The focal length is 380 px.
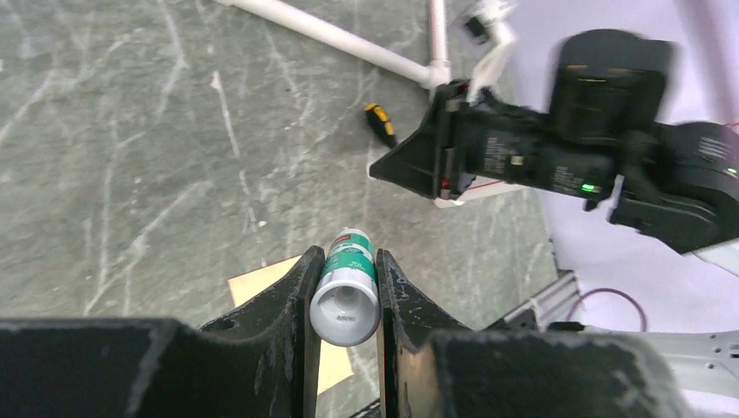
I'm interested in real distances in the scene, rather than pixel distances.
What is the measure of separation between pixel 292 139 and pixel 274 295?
1.283 feet

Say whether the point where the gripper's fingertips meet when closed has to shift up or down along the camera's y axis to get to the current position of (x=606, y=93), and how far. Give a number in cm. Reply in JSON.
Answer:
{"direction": "up", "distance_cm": 9.0}

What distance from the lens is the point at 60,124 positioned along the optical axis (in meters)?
0.328

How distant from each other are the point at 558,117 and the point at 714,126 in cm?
11.0

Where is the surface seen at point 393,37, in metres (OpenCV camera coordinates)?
(0.039, -0.273, 0.586)

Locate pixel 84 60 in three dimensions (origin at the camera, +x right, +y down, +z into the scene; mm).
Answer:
(-263, -140, 344)

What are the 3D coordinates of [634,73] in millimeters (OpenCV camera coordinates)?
(154, -80, 216)

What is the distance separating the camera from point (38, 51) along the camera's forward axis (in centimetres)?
32.6

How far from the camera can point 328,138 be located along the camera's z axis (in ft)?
1.614

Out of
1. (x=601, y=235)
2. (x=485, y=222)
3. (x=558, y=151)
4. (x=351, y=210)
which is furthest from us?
(x=601, y=235)

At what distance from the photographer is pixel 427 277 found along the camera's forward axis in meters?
0.564

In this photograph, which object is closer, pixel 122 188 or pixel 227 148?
pixel 122 188

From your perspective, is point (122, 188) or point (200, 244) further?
point (200, 244)

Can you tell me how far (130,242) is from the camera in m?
0.348

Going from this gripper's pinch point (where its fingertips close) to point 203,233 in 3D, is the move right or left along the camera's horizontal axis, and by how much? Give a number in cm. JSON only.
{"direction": "left", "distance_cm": 16.4}

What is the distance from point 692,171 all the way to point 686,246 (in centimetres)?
5.1

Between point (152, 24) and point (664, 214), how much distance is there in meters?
0.482

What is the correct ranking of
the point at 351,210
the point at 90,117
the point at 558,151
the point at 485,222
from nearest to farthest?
the point at 558,151 → the point at 90,117 → the point at 351,210 → the point at 485,222

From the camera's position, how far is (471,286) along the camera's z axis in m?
0.620

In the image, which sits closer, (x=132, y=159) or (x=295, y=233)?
(x=132, y=159)

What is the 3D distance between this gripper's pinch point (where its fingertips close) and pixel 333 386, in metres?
0.084

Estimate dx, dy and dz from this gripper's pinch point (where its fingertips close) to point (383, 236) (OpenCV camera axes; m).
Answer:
(0.027, 0.017, 0.376)

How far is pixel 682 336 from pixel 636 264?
33.4cm

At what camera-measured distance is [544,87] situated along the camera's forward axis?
2.578ft

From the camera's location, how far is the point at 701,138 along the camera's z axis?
0.257m

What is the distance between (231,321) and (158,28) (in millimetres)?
419

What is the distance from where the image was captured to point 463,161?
12.41 inches
